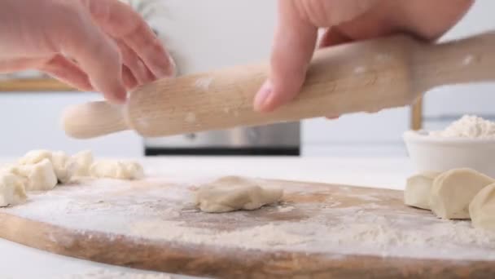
camera-to-spot at column 17, row 221 distance ... 50.5 cm
distance from camera to the small dough portion located at column 234, row 195 ... 52.0 cm
the spot at column 287, row 65 depth (from camera) ... 46.1 cm
